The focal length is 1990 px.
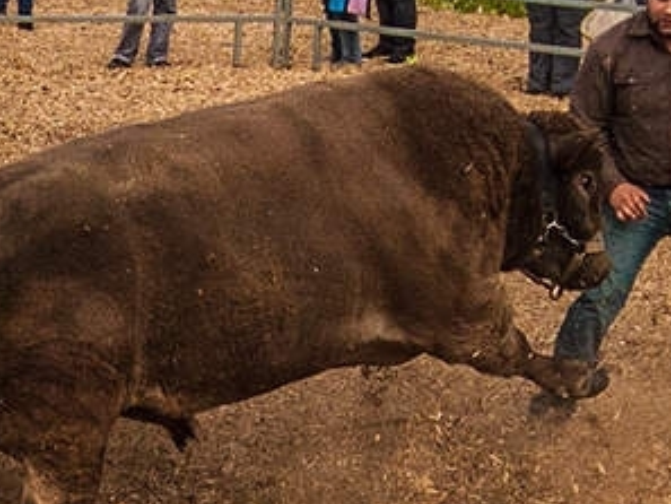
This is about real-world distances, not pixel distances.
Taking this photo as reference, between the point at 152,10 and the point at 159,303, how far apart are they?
27.3 feet

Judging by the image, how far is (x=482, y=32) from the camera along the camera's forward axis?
1483 centimetres

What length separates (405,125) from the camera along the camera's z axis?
6.58m

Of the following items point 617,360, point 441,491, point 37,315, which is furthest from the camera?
point 617,360

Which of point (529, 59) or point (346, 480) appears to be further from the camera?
point (529, 59)

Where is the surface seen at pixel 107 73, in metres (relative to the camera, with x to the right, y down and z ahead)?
(-1.42, -1.11, 12.49)

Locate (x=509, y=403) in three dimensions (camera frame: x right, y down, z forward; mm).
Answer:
(676, 588, 7681)

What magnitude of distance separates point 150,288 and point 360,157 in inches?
36.8

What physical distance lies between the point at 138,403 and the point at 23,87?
6.01 meters

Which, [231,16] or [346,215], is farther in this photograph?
[231,16]

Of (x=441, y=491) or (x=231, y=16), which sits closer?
(x=441, y=491)

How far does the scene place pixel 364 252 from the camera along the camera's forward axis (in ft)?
20.7

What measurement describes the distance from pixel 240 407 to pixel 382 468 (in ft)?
2.53

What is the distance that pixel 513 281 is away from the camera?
9092 millimetres

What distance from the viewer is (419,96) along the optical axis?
666 centimetres

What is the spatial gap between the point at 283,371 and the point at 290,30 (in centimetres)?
739

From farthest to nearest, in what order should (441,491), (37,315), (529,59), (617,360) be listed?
(529,59), (617,360), (441,491), (37,315)

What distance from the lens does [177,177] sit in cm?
597

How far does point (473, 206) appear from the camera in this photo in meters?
6.68

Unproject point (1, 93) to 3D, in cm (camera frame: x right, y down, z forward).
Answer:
(-189, -89, 1139)

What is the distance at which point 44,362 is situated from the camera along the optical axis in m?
5.67

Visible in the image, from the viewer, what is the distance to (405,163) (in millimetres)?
6517

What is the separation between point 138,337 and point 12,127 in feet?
16.2
